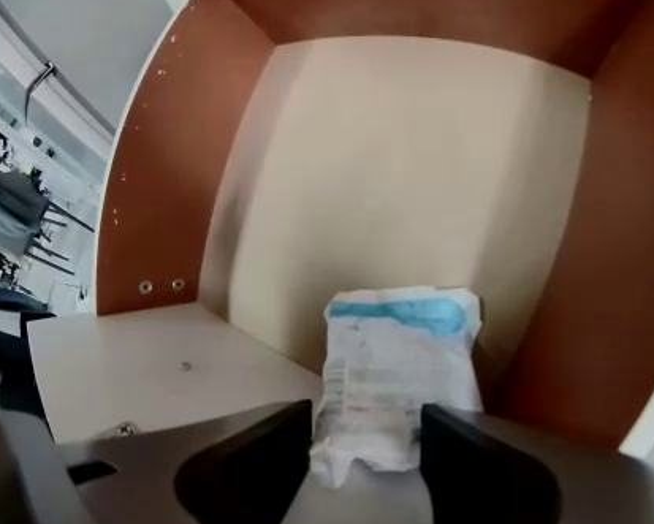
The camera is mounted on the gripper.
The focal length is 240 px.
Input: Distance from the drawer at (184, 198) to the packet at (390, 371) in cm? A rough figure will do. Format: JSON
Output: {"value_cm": 21}
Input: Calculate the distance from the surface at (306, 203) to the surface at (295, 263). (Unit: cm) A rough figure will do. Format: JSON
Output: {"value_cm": 4}
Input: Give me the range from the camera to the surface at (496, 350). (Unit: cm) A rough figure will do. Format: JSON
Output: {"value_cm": 11}
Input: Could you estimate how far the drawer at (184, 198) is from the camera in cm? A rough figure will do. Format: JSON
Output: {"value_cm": 20}
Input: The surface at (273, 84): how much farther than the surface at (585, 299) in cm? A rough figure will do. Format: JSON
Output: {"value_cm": 13}
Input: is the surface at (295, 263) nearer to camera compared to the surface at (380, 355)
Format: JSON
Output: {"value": false}
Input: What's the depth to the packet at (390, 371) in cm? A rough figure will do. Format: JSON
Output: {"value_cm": 10}
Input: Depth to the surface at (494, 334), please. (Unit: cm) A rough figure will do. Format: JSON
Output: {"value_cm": 11}
